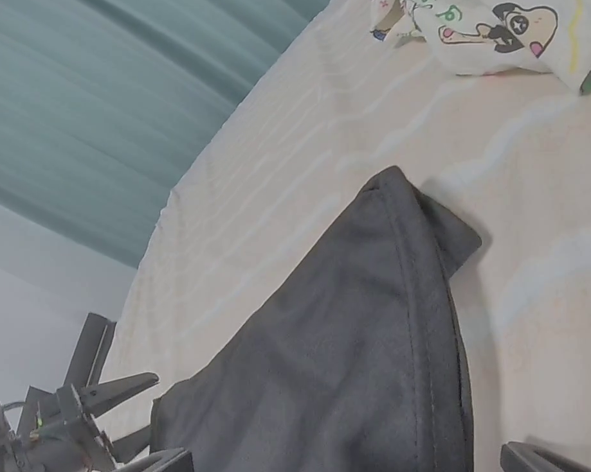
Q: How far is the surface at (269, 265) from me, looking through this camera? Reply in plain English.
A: In this image, the depth of the surface at (269, 265) is roughly 29.7 centimeters.
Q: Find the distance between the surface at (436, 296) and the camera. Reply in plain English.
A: From the viewpoint of this photo, the surface at (436, 296) is 11.9 centimeters away.
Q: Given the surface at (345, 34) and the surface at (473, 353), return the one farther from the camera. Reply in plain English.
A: Measured from the camera, the farther of the surface at (345, 34) and the surface at (473, 353) is the surface at (345, 34).
